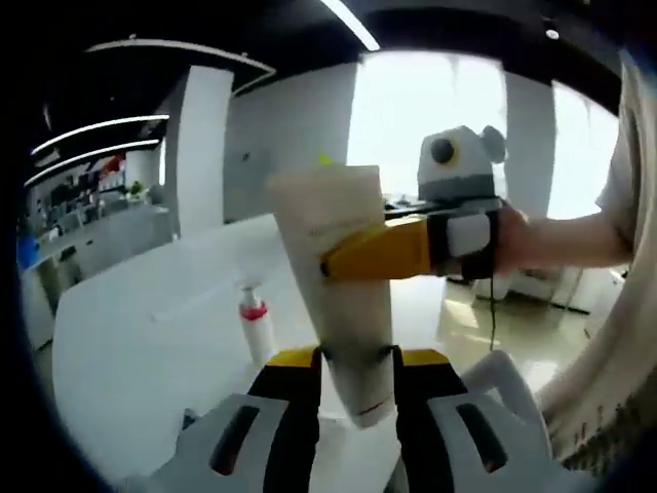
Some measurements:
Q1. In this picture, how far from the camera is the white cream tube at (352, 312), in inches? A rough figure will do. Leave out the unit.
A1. 4

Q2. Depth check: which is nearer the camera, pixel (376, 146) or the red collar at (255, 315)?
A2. red collar at (255, 315)

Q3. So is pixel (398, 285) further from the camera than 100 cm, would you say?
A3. nope

